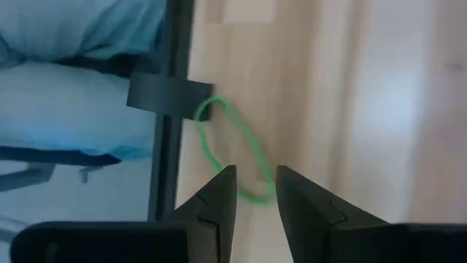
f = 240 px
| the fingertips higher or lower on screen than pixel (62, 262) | higher |
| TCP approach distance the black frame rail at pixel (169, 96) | 6 centimetres |
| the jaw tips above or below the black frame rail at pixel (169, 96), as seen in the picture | below |
